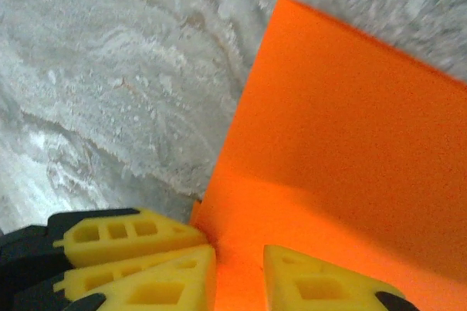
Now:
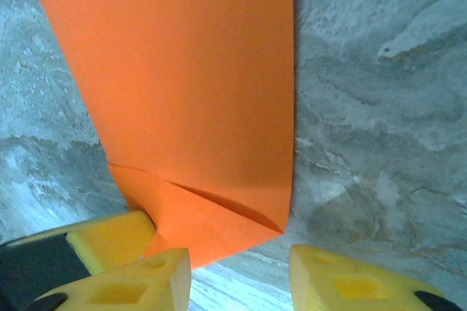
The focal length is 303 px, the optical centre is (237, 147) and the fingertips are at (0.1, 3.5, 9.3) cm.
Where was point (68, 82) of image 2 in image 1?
[185, 132]
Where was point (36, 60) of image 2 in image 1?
[150, 93]
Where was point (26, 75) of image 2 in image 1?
[124, 94]
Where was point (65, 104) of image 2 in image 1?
[164, 144]
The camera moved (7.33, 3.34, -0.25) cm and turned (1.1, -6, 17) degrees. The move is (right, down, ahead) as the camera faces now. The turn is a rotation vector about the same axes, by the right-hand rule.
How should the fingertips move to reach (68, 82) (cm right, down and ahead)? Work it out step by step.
Same point in image 1: (185, 132)
Lens distortion: small
With the camera's turn undone = (185, 132) rotated by (-1.1, 6, -17) degrees = (216, 149)
Disparity in x = 216 - 68 = 148 px
Pixels from centre = 216 - 237 = -21 px
Depth = (focal length * move right - pixels from centre * move ahead) / disparity = (303 * 7.33 - (-21) * (-0.25)) / 148 = (2220.99 - 5.25) / 148 = 2215.74 / 148 = 15.0 cm
Right of the camera = (x - centre x) * depth / focal length = (68 - 237) * 15.0 / 303 = -8.4 cm
Down from the camera = (y - centre y) * depth / focal length = (82 - 147) * 15.0 / 303 = -3.2 cm
From the fingertips = (right, down, depth) - fingertips = (-8.4, -3.2, 15.0) - (0.1, 3.5, 9.3) = (-8.5, -6.7, 5.7) cm
Between the fingers? no
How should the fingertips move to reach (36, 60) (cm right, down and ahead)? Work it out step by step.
Same point in image 1: (150, 93)
Lens distortion: small
With the camera's turn undone = (150, 93) rotated by (-1.1, 6, -17) degrees = (173, 123)
Disparity in x = 173 - 36 = 137 px
Pixels from centre = 173 - 237 = -64 px
Depth = (focal length * move right - pixels from centre * move ahead) / disparity = (303 * 7.33 - (-64) * (-0.25)) / 137 = (2220.99 - 16) / 137 = 2204.99 / 137 = 16.1 cm
Right of the camera = (x - centre x) * depth / focal length = (36 - 237) * 16.1 / 303 = -10.7 cm
Down from the camera = (y - centre y) * depth / focal length = (60 - 147) * 16.1 / 303 = -4.6 cm
From the fingertips = (right, down, depth) - fingertips = (-10.7, -4.6, 16.1) - (0.1, 3.5, 9.3) = (-10.8, -8.1, 6.8) cm
Between the fingers? no
